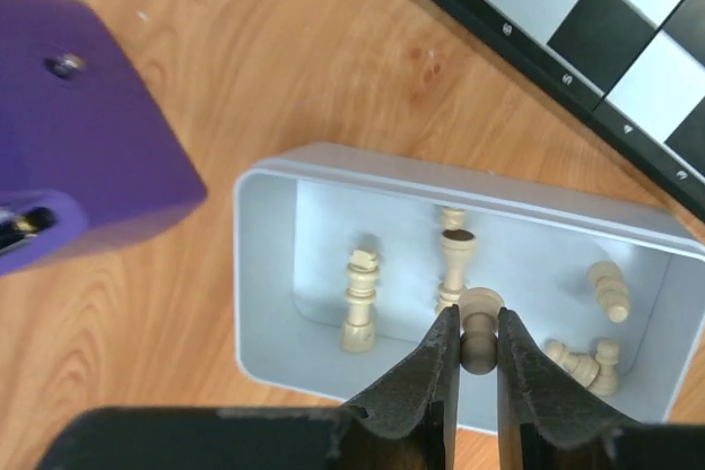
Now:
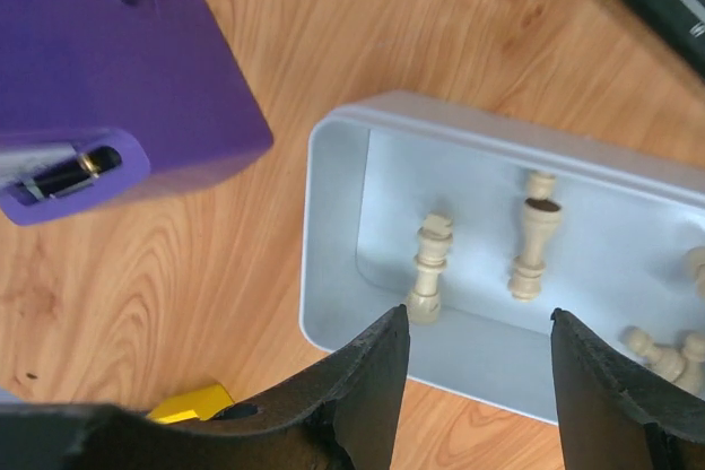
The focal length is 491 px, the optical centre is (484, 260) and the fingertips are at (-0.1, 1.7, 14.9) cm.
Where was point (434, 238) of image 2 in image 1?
[360, 272]
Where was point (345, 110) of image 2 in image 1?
[267, 162]
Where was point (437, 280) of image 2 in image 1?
[369, 311]
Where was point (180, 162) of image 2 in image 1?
[113, 217]
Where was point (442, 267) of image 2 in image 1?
[371, 298]
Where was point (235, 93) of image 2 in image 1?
[166, 152]
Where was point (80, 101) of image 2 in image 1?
[16, 167]
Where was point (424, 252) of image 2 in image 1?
[353, 285]
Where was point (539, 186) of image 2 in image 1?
[451, 219]
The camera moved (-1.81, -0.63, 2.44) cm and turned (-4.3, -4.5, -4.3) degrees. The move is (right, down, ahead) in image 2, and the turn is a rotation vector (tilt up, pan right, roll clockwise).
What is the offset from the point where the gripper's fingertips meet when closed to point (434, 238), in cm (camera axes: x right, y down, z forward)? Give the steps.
Match in image 1: (360, 272)
Lens distortion: small
Corrected for the turn = (360, 272) rotated by (4.3, 4.5, 4.3) degrees = (401, 227)
Parallax in x = 401 - 434 = -33 px
Pixels from centre = 401 - 484 = -83 px
Depth = (focal length · move right - pixels from centre · move ahead) / parallax = (491 · (-1.81) - (-83) · 2.44) / (-33) = (-888.71 - (-202.52)) / (-33) = -686.19 / (-33) = 20.8 cm
Right of the camera = (x - centre x) · depth / focal length = (434 - 484) · 20.8 / 491 = -2.1 cm
Down from the camera = (y - centre y) · depth / focal length = (238 - 260) · 20.8 / 491 = -0.9 cm
Offset = (right, down, depth) - fingertips = (-2.1, -0.9, 20.8) - (-0.1, 1.7, 14.9) = (-2.0, -2.6, 5.9) cm
Is that point where the fingertips would close? no
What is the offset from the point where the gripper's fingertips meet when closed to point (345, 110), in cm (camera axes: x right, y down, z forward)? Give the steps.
Match in image 1: (267, 162)
Lens distortion: small
Corrected for the turn = (267, 162) rotated by (4.3, 4.5, 4.3) degrees = (317, 112)
Parallax in x = 317 - 345 = -28 px
Pixels from centre = 317 - 484 = -167 px
Depth = (focal length · move right - pixels from centre · move ahead) / parallax = (491 · (-1.81) - (-167) · 2.44) / (-28) = (-888.71 - (-407.48)) / (-28) = -481.23 / (-28) = 17.2 cm
Right of the camera = (x - centre x) · depth / focal length = (345 - 484) · 17.2 / 491 = -4.9 cm
Down from the camera = (y - centre y) · depth / focal length = (110 - 260) · 17.2 / 491 = -5.3 cm
Offset = (right, down, depth) - fingertips = (-4.9, -5.3, 17.2) - (-0.1, 1.7, 14.9) = (-4.8, -7.0, 2.3) cm
Is that point where the fingertips would close? no
